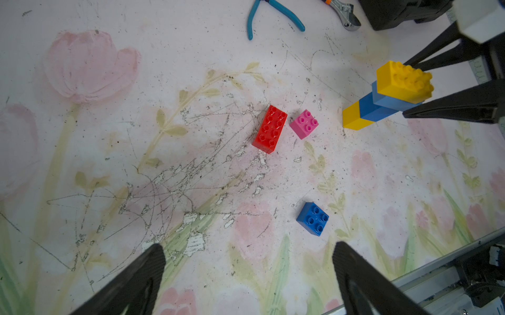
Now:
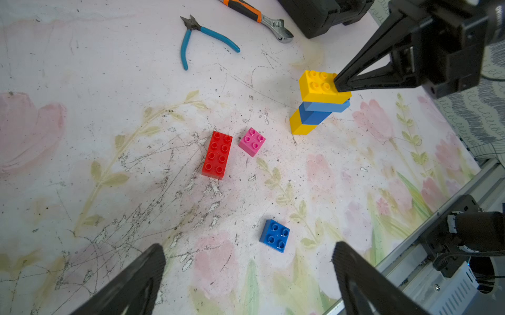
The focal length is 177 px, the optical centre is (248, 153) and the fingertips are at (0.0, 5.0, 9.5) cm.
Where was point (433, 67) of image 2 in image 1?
out of view
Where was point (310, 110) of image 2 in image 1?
[379, 104]
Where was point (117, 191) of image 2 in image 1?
[176, 141]
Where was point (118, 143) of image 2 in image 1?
[181, 98]
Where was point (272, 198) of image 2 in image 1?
[314, 184]
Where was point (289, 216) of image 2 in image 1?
[328, 204]
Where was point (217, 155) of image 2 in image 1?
[271, 129]
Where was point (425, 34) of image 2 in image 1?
out of view
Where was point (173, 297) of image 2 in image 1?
[213, 248]
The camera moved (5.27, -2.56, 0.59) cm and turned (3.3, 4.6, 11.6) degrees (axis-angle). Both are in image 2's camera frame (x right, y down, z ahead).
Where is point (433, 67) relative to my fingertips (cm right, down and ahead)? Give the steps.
Same point in image 1: out of view, so can't triangulate
Depth by eye: about 17.1 cm
Right of the camera: about 17.9 cm
Down from the camera: about -7.8 cm
Offset = (right, down, depth) - fingertips = (17.9, -7.8, 17.1) - (0.0, 5.0, 9.5) = (17.9, -12.8, 7.6) cm
Between the fingers? no
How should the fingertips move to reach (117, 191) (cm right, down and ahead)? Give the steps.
Same point in image 1: (176, 141)
Lens distortion: small
With the camera's turn undone = (176, 141) rotated by (-3.3, -4.6, -11.6) degrees = (159, 168)
Shift in x = 159 - 117 = 42 px
Pixels from centre = 159 - 248 = -89 px
Depth = (focal length * move right - pixels from centre * move ahead) / shift = (177 * 5.27 - (-89) * 0.59) / 42 = (932.79 - (-52.51)) / 42 = 985.3 / 42 = 23.5 cm
Right of the camera: about -17.5 cm
Down from the camera: about 4.8 cm
Offset = (right, down, depth) - fingertips = (-17.5, 4.8, 23.5) - (0.0, 5.0, 9.5) = (-17.5, -0.2, 14.0) cm
Between the fingers? no
